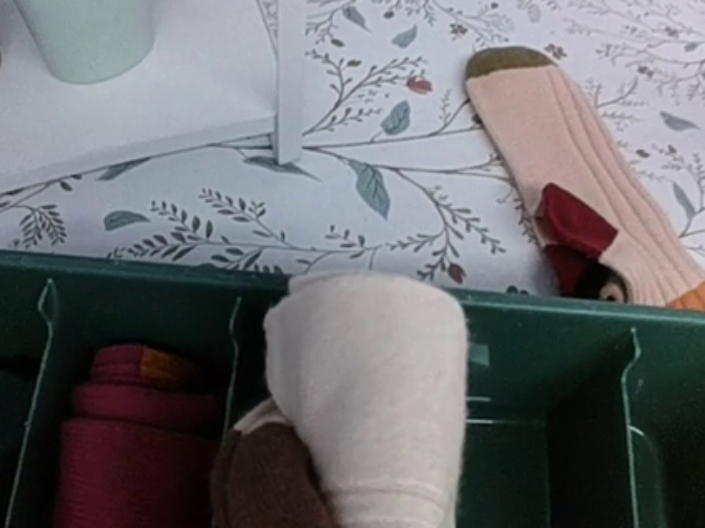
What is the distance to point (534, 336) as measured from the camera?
16.2 cm

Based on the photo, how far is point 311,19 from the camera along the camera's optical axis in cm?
36.1

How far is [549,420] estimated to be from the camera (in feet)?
0.696

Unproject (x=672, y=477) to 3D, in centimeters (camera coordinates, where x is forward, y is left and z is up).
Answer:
(20.1, -13.5, -8.9)

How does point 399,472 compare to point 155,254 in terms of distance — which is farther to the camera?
point 155,254

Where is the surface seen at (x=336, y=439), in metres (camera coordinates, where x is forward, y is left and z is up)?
(0.091, 0.003, -0.029)

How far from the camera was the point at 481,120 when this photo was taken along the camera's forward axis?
0.317 meters

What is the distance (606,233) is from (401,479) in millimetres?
215

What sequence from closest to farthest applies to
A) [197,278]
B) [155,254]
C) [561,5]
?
[197,278], [155,254], [561,5]

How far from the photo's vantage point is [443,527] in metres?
0.083

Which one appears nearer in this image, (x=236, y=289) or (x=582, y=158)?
(x=236, y=289)

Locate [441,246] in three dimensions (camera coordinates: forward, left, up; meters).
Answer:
(0.267, -0.042, 0.008)

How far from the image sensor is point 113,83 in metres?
0.264

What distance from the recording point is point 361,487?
84mm

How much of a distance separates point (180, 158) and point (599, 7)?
0.361 meters

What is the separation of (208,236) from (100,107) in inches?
3.43

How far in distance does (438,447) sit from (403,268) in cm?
17.3

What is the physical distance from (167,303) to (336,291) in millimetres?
71

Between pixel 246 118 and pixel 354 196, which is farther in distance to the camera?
pixel 354 196

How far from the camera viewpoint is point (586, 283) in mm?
241

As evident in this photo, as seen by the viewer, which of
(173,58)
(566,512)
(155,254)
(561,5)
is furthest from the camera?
(561,5)

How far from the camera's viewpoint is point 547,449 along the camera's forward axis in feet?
0.690
